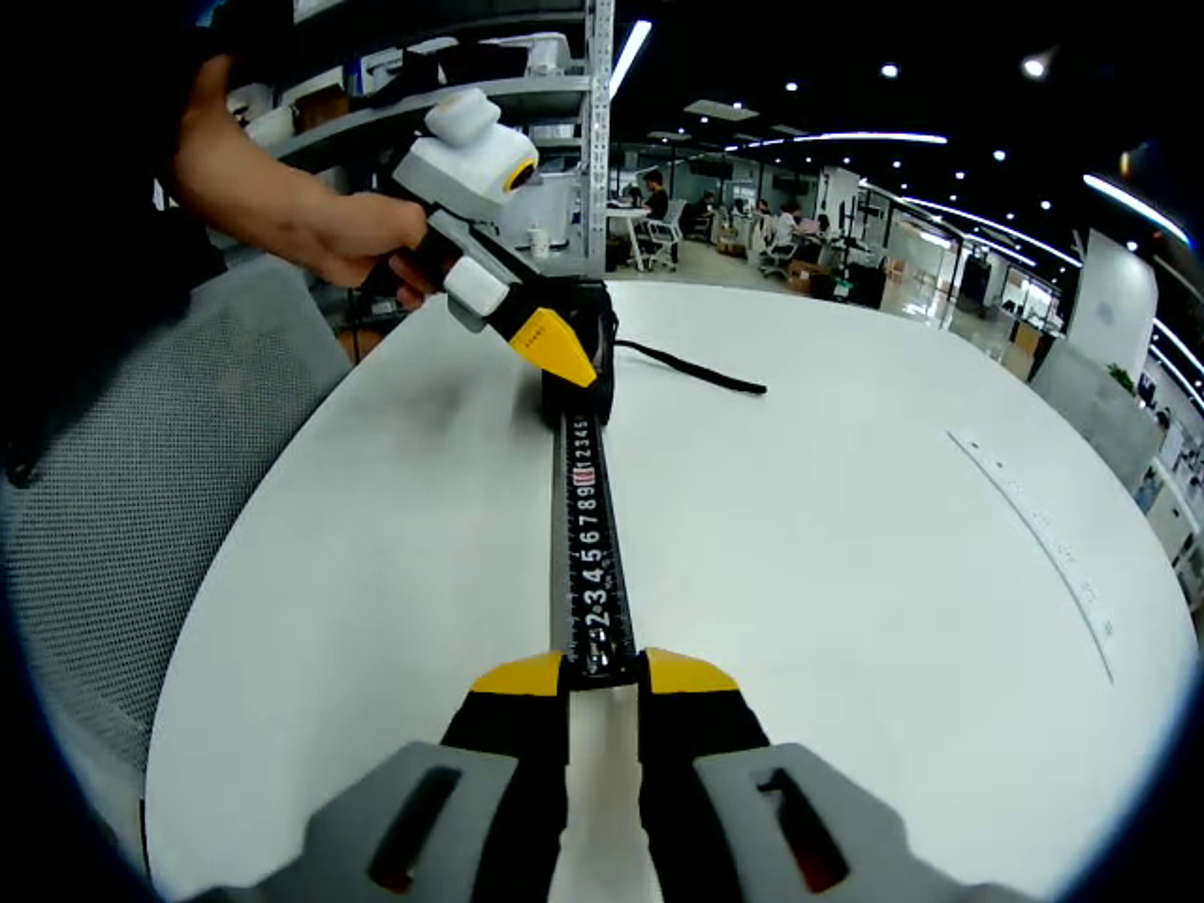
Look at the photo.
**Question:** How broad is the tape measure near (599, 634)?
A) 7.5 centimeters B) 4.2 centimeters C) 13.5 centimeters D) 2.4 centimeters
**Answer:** D

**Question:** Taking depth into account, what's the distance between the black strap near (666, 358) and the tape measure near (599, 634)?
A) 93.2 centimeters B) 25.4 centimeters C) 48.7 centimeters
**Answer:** B

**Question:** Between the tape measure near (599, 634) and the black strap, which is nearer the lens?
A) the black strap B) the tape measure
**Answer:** B

